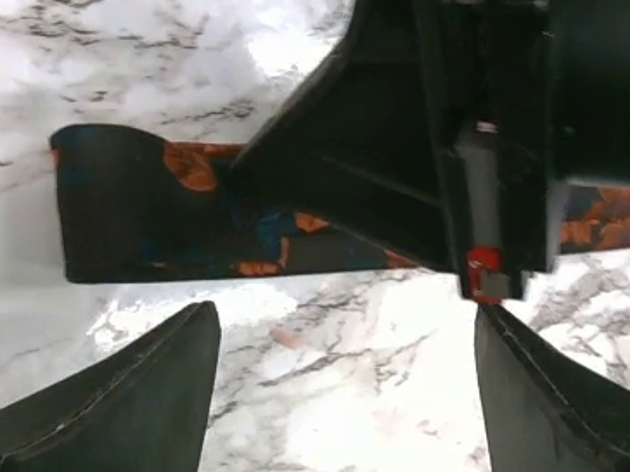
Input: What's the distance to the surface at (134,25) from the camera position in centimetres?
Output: 20.6
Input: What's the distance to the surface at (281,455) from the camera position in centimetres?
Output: 24.9
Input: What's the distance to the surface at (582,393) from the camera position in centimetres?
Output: 9.0
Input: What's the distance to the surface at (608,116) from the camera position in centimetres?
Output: 12.2
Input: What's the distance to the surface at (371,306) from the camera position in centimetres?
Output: 26.2
